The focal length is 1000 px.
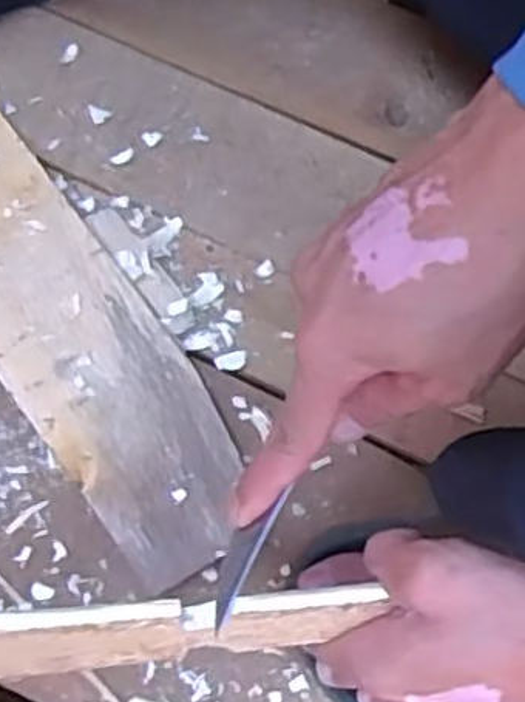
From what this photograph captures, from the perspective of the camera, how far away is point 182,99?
1.918ft

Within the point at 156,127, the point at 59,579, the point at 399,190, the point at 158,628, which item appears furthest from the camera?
the point at 156,127

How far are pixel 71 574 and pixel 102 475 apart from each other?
0.054m

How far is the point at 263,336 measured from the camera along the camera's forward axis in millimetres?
548

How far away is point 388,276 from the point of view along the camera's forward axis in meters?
0.326

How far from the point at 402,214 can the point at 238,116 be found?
0.896 feet

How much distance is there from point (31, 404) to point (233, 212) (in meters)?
0.155

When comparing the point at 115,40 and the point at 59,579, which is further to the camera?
the point at 115,40

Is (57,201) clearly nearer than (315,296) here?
No

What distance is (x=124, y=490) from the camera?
0.501 m

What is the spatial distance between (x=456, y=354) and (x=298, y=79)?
1.011ft

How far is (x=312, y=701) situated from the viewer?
0.490 meters

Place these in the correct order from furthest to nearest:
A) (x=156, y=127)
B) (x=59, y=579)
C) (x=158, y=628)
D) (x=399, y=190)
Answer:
(x=156, y=127) → (x=59, y=579) → (x=158, y=628) → (x=399, y=190)

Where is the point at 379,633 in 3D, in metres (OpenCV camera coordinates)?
(0.045, 0.109, 0.384)

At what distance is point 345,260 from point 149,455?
0.664 ft

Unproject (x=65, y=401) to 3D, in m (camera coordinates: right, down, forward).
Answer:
(-0.101, 0.026, 0.516)

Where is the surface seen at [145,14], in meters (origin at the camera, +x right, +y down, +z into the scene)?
(-0.069, -0.200, 0.606)

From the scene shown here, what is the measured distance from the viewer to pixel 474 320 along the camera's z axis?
323 millimetres

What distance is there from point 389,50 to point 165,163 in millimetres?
147

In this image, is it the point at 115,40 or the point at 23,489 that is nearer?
the point at 23,489

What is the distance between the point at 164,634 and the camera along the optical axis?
1.271ft

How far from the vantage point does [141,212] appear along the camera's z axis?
568mm

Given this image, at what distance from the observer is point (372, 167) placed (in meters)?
0.567
